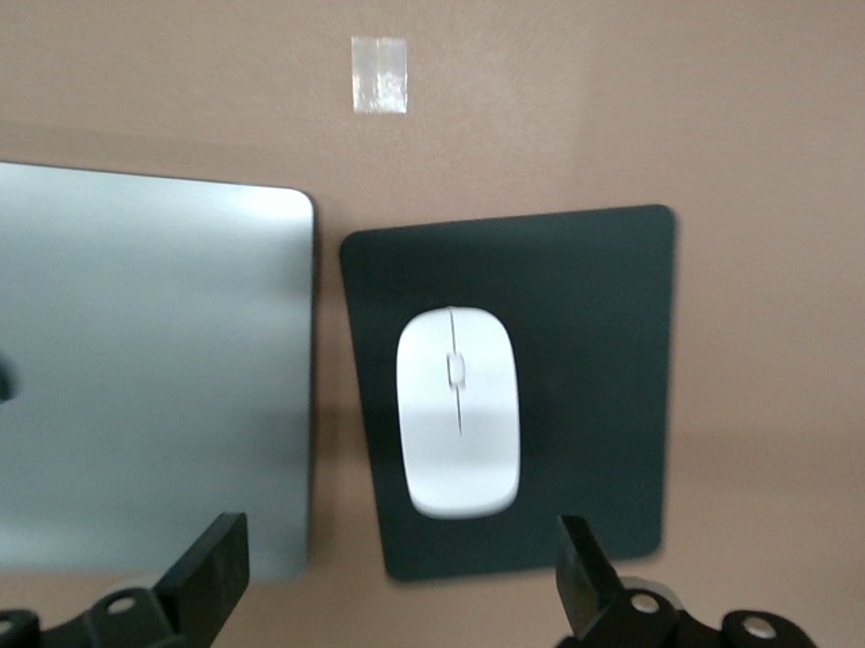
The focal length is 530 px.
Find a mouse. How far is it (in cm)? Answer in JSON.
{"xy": [457, 398], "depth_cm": 27.0}
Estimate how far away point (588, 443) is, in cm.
28.5
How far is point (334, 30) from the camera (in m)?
0.222
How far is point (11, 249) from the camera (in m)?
0.235
